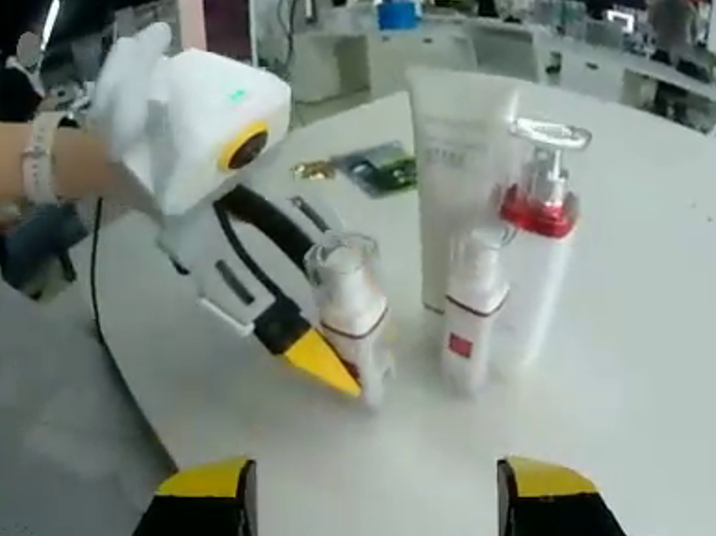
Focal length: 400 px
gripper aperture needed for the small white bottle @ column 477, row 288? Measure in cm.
2.7 cm
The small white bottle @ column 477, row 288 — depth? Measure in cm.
18.8 cm.
